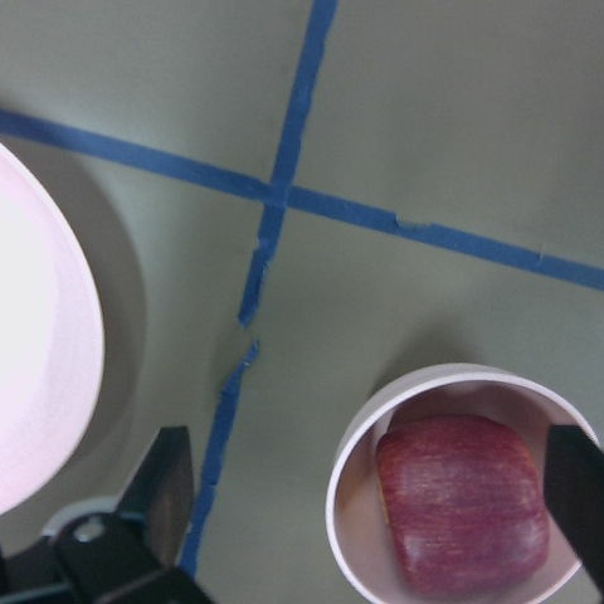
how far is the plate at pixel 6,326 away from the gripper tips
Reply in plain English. The distance from the fingertips to the plate at pixel 6,326 is 189 millimeters.
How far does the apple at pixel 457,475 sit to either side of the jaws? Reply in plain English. With respect to the gripper tips, the lateral displacement of the apple at pixel 457,475 is 42 millimeters right.
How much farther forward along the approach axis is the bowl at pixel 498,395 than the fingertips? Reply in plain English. Measured along the approach axis, the fingertips are short of the bowl at pixel 498,395 by 113 millimeters.
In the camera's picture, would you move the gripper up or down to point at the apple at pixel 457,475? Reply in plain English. In the gripper's camera frame, the direction toward the apple at pixel 457,475 is down.
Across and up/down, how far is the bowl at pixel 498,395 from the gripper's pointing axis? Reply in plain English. The in-plane displacement from the gripper axis to the bowl at pixel 498,395 amounts to 67 millimeters right and 29 millimeters down.
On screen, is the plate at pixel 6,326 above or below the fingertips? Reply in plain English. In the picture, the plate at pixel 6,326 is above the fingertips.
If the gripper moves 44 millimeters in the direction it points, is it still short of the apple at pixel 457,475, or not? Yep.
